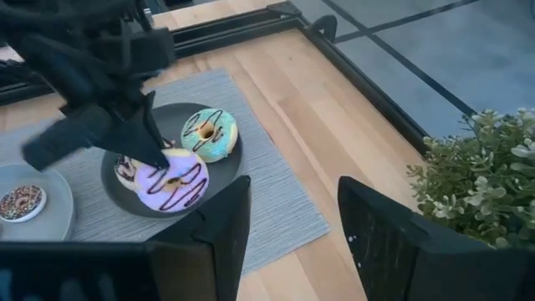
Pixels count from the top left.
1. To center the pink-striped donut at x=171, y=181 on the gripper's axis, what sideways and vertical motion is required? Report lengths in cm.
Shift 12.4 centimetres left and 9.3 centimetres down.
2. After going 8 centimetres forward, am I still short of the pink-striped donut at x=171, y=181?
yes
